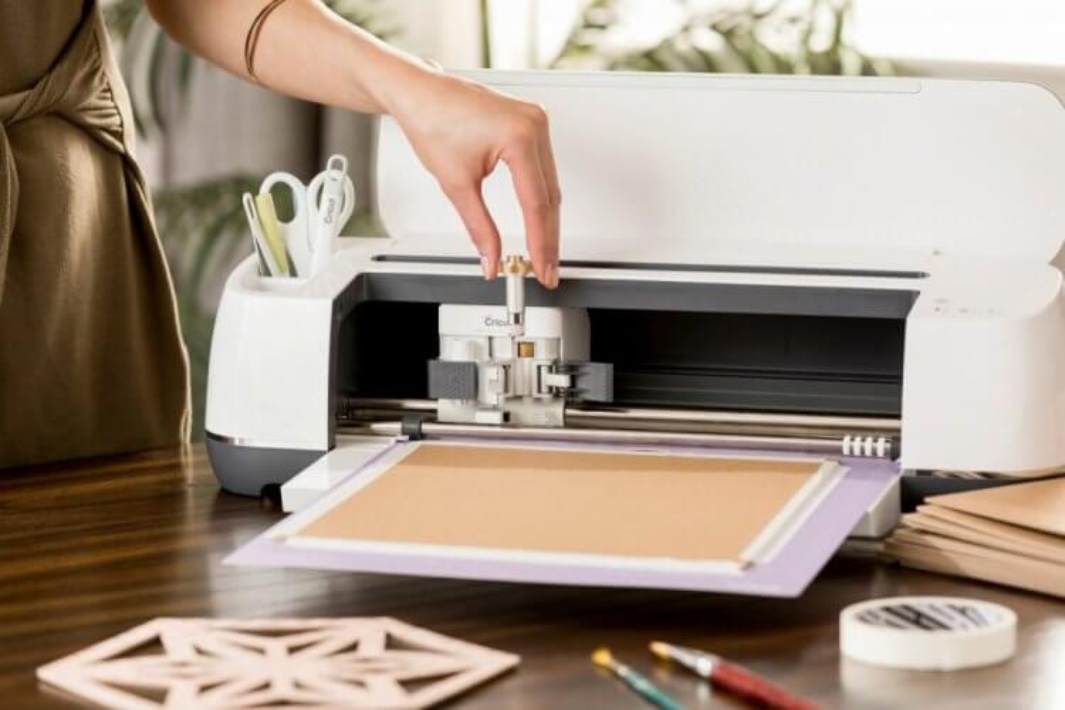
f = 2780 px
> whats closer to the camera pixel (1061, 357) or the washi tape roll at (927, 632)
the washi tape roll at (927, 632)
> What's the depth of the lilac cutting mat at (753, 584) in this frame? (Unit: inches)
60 in
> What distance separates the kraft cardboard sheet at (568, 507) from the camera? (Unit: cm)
169 cm
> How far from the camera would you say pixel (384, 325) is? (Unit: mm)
1983 mm
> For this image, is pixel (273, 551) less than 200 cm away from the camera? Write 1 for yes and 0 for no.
1
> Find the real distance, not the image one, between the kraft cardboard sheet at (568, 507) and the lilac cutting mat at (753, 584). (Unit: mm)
186 mm
